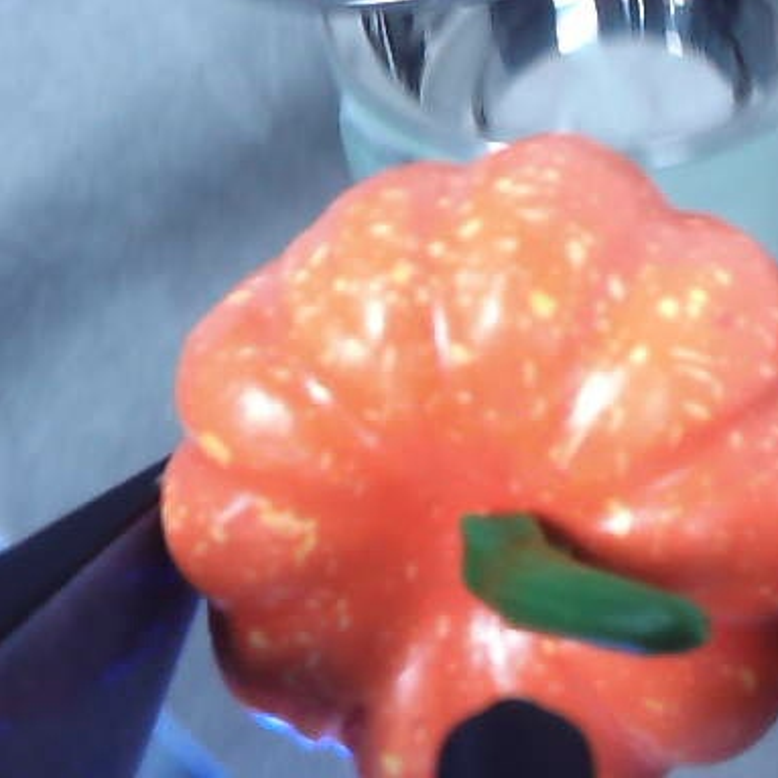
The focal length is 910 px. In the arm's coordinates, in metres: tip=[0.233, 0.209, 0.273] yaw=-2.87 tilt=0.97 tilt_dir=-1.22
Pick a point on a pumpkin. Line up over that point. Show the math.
Pumpkin: pixel (514, 462)
Spot straight below the gripper: (498, 464)
Offset right in the picture ~ 0.006 m
Offset up in the picture ~ -0.019 m
Picture right, in the arm's axes = (cos(yaw), sin(yaw)) = (cos(-2.87), sin(-2.87)) = (-0.963, -0.268)
Picture up, in the arm's axes = (-sin(yaw), cos(yaw)) = (0.268, -0.963)
Move = offset right * picture right + offset up * picture up = 0.006 * (-0.963, -0.268) + (-0.019) * (0.268, -0.963) = (-0.011, 0.017) m
Target = tip + move = (0.233, 0.209) + (-0.011, 0.017) = (0.222, 0.226) m
Distance to move = sqrt((-0.011)**2 + 0.017**2) = 0.02025 m
Lined up already (within 0.02 m)? 0.02025 >= 0.02, so no
